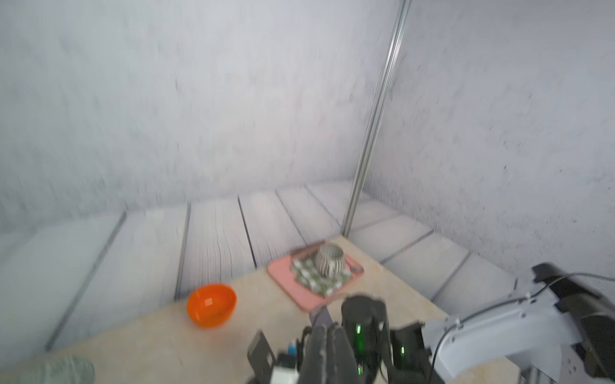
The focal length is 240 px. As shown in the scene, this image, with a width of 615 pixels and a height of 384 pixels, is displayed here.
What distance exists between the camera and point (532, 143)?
1.902 feet

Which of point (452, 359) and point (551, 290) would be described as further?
point (452, 359)

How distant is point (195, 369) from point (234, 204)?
404mm

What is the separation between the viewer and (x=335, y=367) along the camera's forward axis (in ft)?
0.226

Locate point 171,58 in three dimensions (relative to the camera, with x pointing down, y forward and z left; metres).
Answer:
(-0.255, 0.513, 0.275)

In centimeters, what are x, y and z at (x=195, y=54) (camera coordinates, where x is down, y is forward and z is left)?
(-27.2, 53.1, 23.6)

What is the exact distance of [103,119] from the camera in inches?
19.32

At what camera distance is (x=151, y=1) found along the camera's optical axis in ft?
1.520

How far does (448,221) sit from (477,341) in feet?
1.716

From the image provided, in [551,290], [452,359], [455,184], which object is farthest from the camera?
[455,184]

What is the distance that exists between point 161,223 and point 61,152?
0.227 m

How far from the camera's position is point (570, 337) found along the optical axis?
26.0cm

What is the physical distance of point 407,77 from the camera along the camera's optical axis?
2.602ft

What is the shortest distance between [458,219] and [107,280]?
93.9 cm

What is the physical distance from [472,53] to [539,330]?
66.6 cm

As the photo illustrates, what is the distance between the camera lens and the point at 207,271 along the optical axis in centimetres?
67.4

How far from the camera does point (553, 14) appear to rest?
521mm

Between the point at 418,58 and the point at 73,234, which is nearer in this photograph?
the point at 73,234

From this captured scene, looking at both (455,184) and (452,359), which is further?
(455,184)

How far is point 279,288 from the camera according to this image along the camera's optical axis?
2.300ft

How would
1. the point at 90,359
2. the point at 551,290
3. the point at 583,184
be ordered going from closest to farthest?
the point at 551,290 < the point at 90,359 < the point at 583,184

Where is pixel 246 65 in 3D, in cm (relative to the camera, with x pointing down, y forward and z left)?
(-28.7, 60.0, 14.4)

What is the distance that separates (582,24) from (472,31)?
0.218 meters
